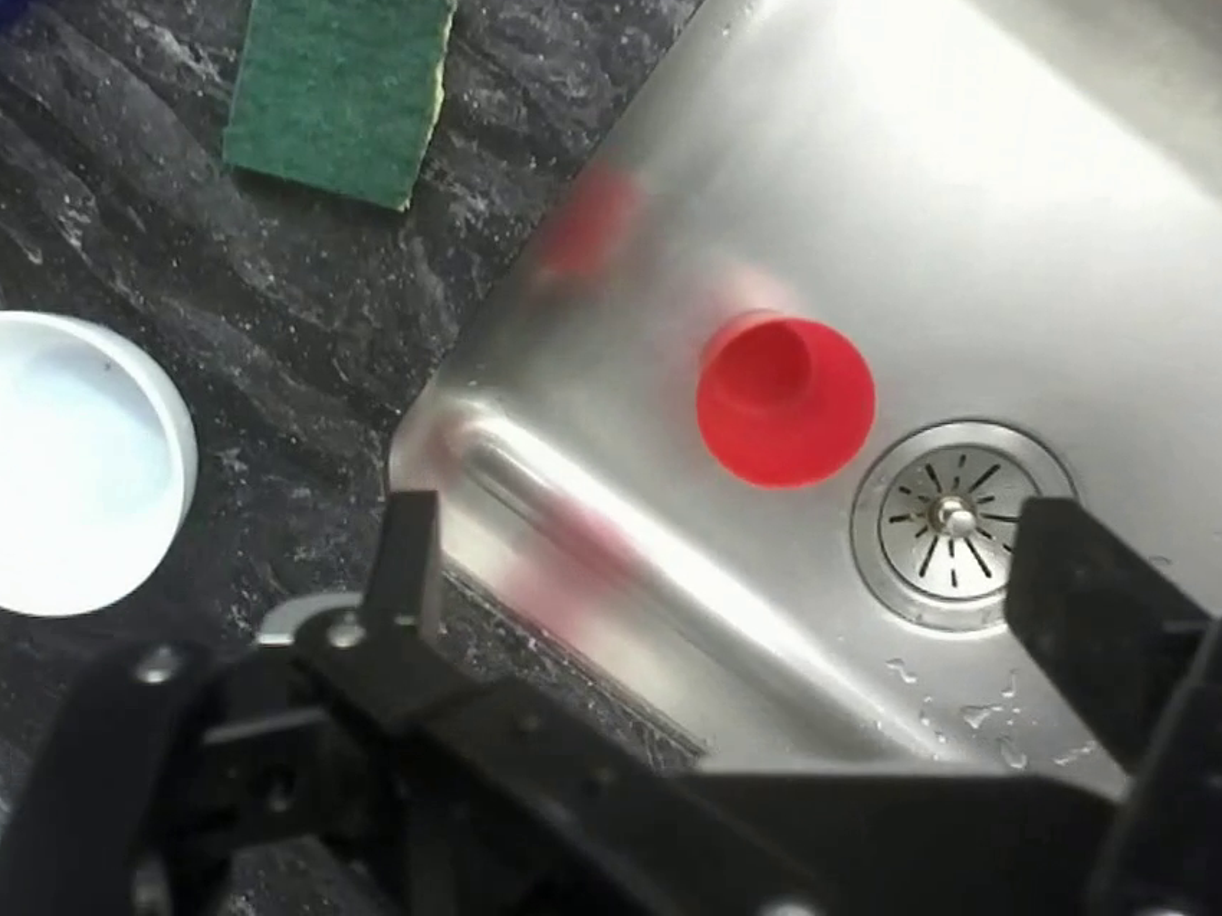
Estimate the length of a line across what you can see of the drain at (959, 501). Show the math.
True size ≈ 11.3 cm
Opposite edges: (898, 612), (1001, 426)
Size in pixels = √((1001 − 898)² + (612 − 426)²) = 213 px
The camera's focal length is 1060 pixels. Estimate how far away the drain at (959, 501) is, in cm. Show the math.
Depth = focal length × true size ÷ size in pixels = 1060 × 11.3 ÷ 213 = 56.2 cm
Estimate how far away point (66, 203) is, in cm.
41.5
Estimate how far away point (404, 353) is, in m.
0.41
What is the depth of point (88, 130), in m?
0.41
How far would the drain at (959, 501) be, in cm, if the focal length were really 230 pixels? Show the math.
Depth = focal length × true size ÷ size in pixels = 230 × 11.3 ÷ 213 = 12.2 cm
